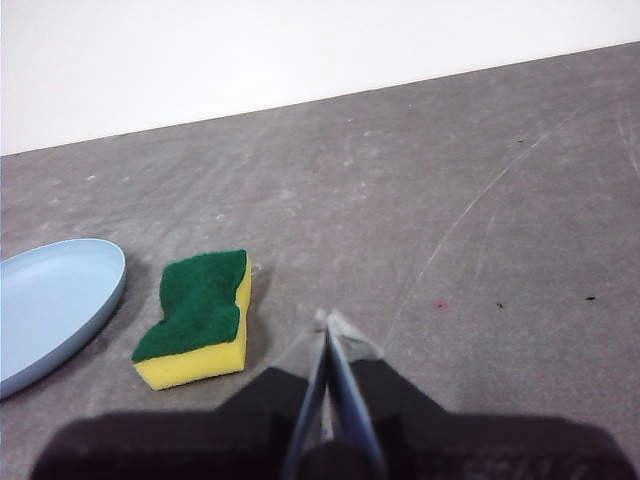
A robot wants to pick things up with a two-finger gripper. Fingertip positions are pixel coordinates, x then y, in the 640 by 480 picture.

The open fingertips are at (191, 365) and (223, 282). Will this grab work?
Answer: No

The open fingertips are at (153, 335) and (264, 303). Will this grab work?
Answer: Yes

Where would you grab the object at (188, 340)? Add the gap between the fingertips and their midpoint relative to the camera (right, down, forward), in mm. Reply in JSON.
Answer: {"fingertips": [[160, 315], [257, 301]], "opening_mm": 78, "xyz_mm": [-90, 53, 339]}

